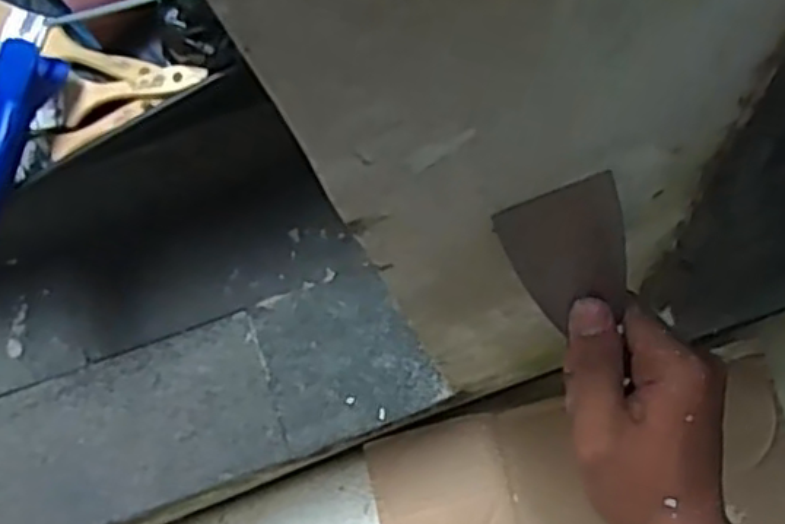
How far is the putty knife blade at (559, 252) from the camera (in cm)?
37.0
